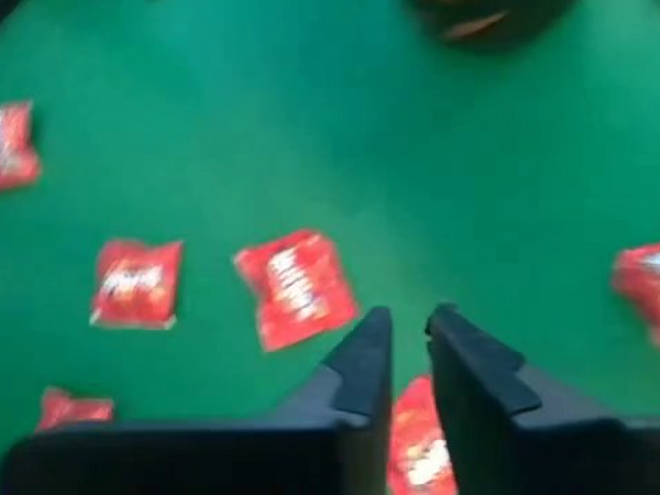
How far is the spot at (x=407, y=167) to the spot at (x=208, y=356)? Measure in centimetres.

21.9 centimetres

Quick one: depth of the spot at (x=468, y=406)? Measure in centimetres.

7.3 centimetres

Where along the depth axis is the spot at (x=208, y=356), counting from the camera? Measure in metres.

0.369 metres

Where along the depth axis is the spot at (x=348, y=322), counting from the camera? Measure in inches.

13.1 inches

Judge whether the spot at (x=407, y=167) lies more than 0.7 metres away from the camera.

no

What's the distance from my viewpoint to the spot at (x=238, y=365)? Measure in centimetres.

35.9 centimetres

